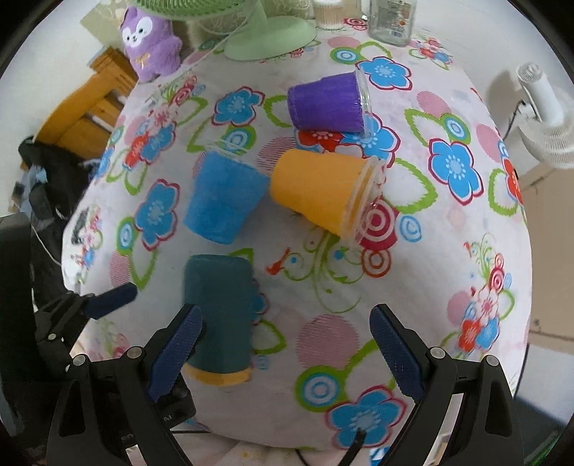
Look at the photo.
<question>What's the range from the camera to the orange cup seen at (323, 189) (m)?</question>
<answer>0.15m</answer>
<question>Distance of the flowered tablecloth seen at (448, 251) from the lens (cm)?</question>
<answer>18cm</answer>
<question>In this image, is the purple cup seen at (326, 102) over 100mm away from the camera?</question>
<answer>yes</answer>
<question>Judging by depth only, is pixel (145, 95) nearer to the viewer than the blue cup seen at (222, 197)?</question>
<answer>no</answer>
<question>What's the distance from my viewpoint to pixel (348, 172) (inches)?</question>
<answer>6in</answer>
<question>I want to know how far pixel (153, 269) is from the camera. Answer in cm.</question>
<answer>24cm</answer>
